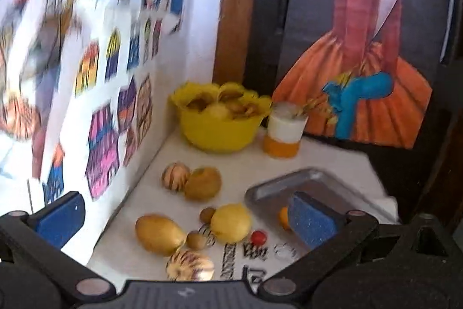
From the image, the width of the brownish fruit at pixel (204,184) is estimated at 5.6 centimeters.
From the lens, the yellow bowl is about 60.2 centimeters away.
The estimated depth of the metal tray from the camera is 51.7 centimeters.
